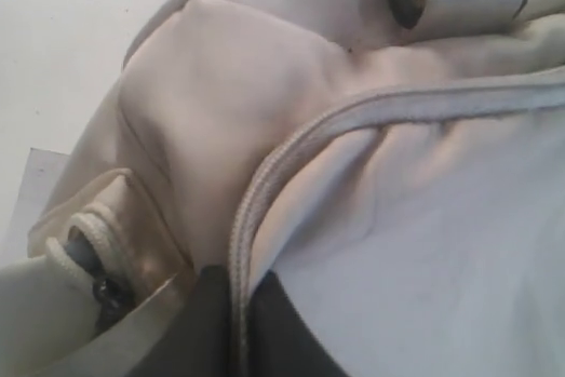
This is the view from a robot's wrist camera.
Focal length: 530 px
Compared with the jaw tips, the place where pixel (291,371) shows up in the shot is lower.
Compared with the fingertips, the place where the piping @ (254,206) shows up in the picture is higher.
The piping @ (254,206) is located 23 mm from the end effector's fingertips.
